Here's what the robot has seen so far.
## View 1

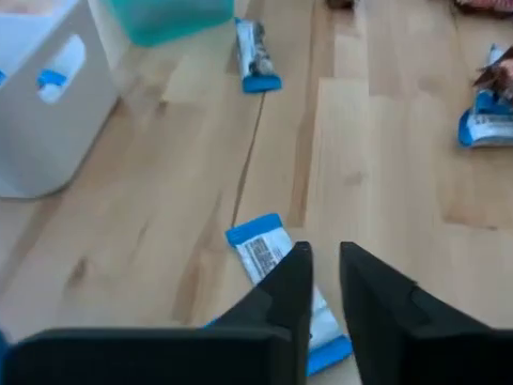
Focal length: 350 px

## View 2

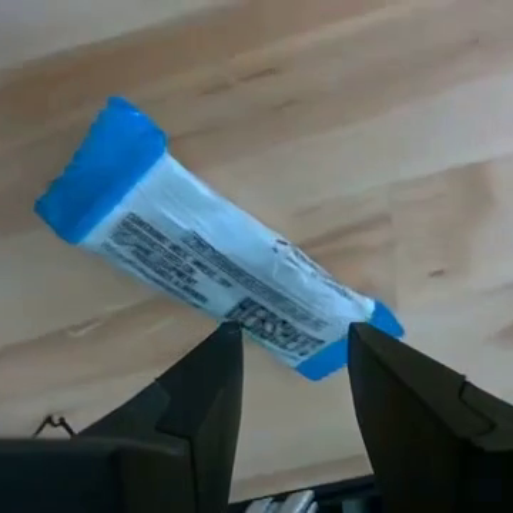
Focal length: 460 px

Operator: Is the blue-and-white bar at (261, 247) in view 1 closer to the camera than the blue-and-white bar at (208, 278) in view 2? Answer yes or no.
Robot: No.
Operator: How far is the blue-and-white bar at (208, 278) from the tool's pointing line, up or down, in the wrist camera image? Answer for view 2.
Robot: Up 1.5 centimeters.
